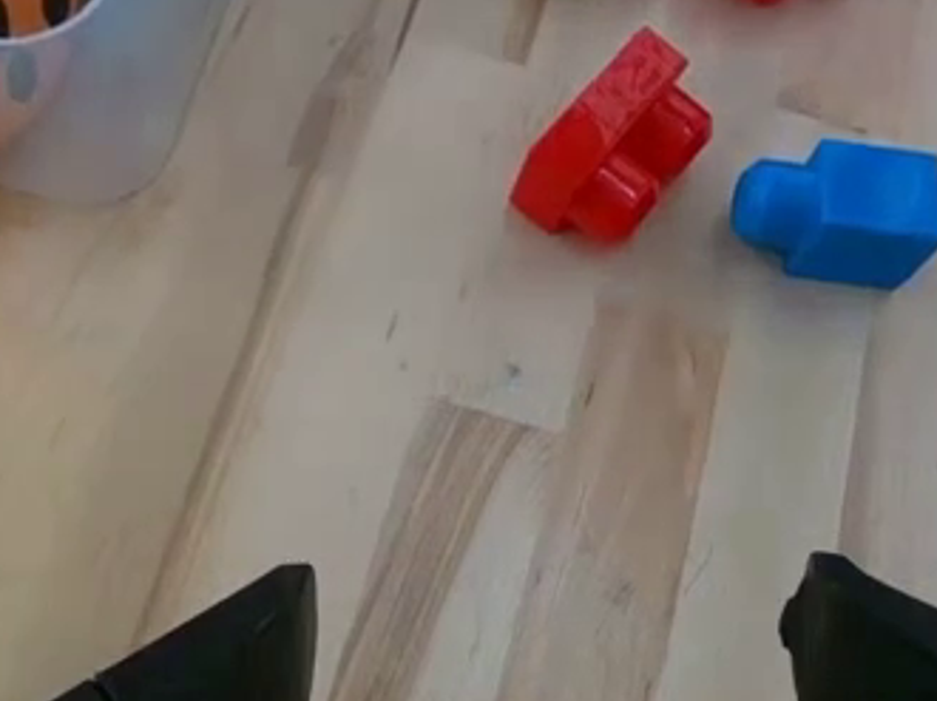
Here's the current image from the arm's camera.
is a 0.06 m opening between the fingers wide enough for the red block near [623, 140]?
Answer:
yes
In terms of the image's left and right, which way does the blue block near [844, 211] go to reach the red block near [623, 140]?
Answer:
left
